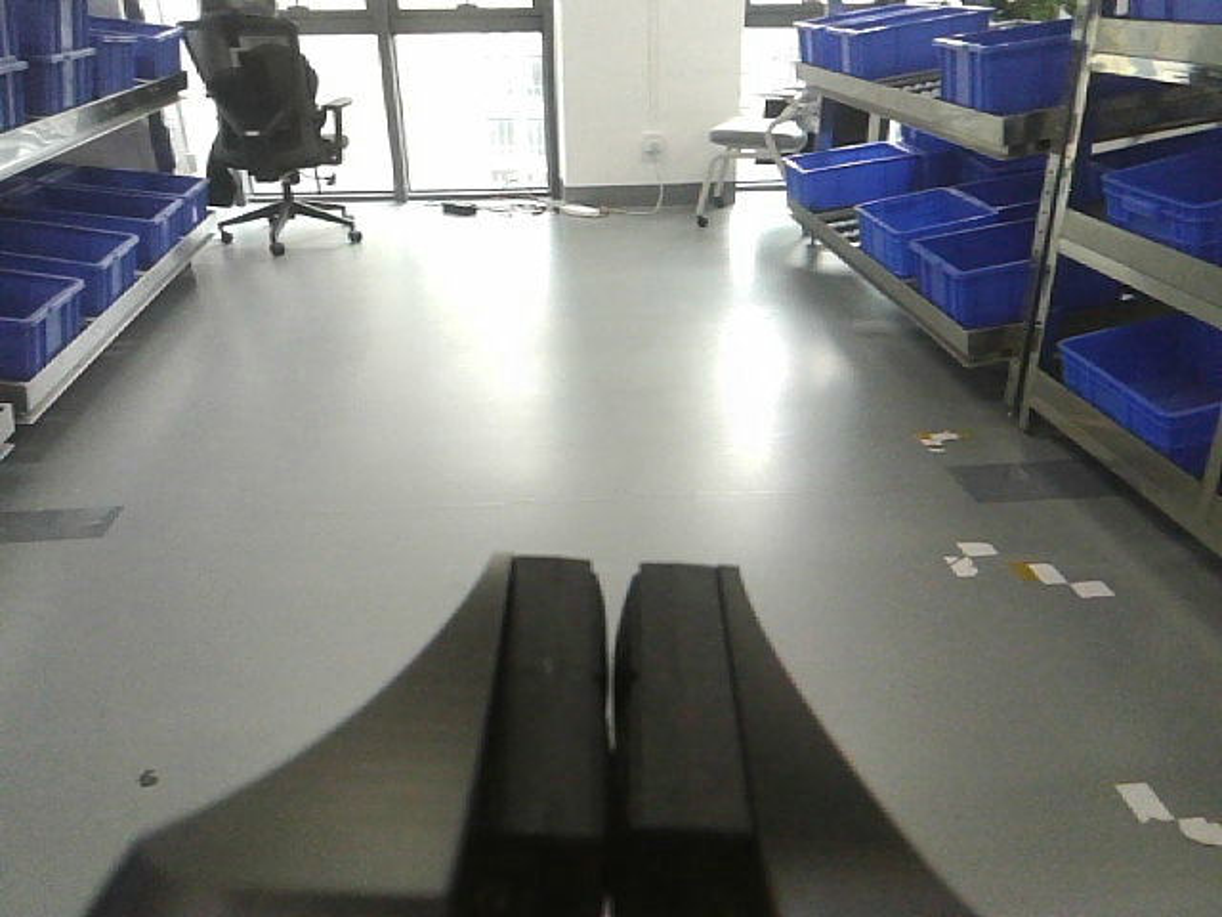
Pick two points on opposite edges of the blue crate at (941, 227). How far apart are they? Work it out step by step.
Real size ~ 41.6 cm
Opposite edges: (861, 245), (995, 216)
Apparent size = sqrt((995 - 861)**2 + (245 - 216)**2) = 137 px
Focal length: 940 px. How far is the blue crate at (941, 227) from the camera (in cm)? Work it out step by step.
Depth = focal length * real size / apparent size = 940 * 41.6 / 137 = 285.4 cm
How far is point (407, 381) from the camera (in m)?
2.776
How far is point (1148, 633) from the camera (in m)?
1.671
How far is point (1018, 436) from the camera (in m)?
2.387
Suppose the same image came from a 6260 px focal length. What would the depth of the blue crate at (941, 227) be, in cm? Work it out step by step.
Depth = focal length * real size / apparent size = 6260 * 41.6 / 137 = 1900.8 cm
